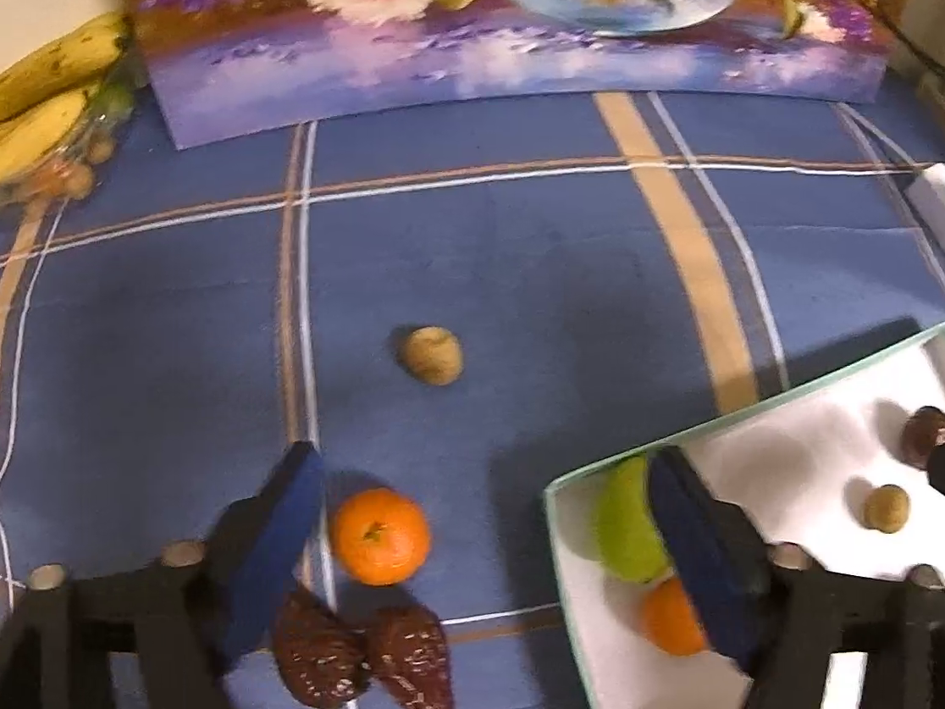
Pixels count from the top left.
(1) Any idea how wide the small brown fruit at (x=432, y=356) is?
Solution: 2.6 centimeters, roughly.
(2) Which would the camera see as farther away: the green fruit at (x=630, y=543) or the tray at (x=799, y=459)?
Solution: It would be the tray.
